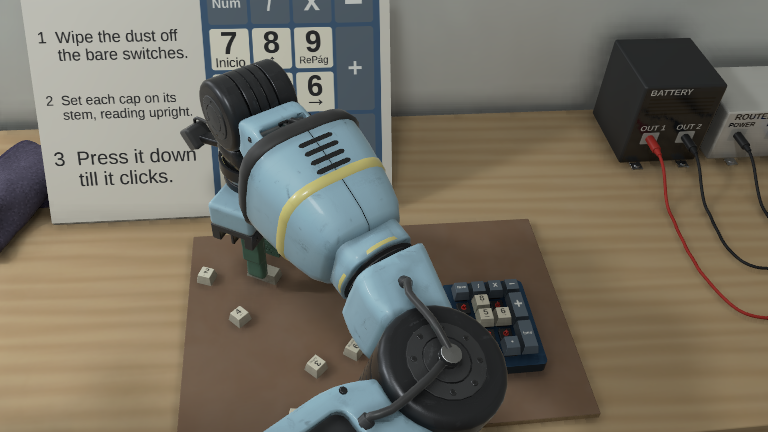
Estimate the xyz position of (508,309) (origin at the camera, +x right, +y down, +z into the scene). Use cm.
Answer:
(13.4, 10.1, 78.0)

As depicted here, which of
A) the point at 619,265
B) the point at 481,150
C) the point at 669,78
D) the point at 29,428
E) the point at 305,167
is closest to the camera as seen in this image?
the point at 305,167

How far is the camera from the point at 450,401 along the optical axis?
19.01 inches

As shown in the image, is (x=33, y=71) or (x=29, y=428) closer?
(x=29, y=428)

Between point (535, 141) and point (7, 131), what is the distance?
74.8 centimetres

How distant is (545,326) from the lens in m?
0.807

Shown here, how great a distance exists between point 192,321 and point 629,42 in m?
0.696

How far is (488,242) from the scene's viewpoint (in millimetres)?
895

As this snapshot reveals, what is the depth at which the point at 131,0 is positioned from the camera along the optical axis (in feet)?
2.729

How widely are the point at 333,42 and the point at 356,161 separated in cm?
33.3

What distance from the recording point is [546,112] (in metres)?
1.107

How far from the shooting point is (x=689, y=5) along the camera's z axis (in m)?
1.026

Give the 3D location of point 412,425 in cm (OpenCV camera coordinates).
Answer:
(1.9, 13.7, 47.3)

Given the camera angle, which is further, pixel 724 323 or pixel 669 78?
pixel 669 78

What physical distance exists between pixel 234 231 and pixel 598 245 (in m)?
0.463

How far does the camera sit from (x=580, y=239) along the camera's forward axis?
0.917 metres

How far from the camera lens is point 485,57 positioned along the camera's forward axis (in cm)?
104.6

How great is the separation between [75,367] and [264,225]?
30.1 centimetres

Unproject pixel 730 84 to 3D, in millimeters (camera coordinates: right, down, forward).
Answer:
(494, -188, 1033)

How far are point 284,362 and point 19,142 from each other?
0.496 meters

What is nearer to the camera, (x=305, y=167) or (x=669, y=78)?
(x=305, y=167)

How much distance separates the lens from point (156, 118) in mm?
869

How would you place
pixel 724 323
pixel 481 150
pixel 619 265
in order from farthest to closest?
pixel 481 150
pixel 619 265
pixel 724 323
